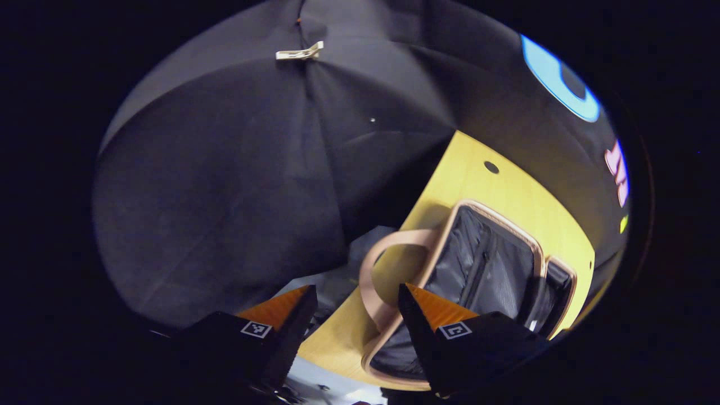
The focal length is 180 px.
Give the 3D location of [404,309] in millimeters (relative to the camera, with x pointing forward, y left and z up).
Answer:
(114, -34, -90)

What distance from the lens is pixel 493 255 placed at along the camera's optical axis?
21.1 centimetres

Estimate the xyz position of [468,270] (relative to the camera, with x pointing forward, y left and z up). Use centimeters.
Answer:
(20.5, -15.4, -10.4)

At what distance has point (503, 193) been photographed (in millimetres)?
355

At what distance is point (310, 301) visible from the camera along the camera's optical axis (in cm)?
11.4

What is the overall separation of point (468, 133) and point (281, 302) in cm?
66.8

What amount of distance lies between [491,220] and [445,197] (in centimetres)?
12.0

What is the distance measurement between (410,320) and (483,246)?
0.200 metres

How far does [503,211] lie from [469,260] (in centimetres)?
22.8

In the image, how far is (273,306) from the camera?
88 mm

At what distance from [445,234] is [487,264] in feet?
0.317

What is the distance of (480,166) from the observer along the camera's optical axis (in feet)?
1.322

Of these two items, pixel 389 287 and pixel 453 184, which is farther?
pixel 453 184

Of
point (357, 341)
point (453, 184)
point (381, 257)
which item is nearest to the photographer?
point (357, 341)

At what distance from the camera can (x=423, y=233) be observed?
10.50 inches

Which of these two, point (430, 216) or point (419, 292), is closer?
point (419, 292)

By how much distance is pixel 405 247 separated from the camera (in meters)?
0.269

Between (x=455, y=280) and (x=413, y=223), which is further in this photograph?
(x=413, y=223)

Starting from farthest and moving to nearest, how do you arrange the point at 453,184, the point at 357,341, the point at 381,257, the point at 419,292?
the point at 453,184
the point at 381,257
the point at 357,341
the point at 419,292

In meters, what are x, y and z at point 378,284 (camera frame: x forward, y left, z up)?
(0.233, -0.027, -0.128)

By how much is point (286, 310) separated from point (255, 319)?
0.022m

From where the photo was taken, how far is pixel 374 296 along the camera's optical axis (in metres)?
0.210

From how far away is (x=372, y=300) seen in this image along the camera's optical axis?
206mm
